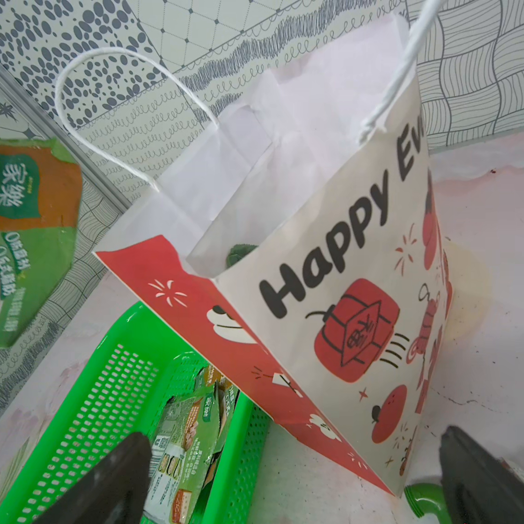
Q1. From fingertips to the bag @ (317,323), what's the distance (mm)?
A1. 49 mm, roughly.

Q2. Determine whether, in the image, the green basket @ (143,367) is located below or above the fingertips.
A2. In the image, the green basket @ (143,367) is above the fingertips.

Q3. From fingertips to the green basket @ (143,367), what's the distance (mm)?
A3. 415 mm, roughly.

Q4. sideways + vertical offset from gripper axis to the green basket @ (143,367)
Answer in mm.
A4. Move 214 mm to the left and 229 mm down.

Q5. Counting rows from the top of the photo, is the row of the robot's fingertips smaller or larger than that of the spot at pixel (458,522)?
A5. The row number is smaller for the robot's fingertips.

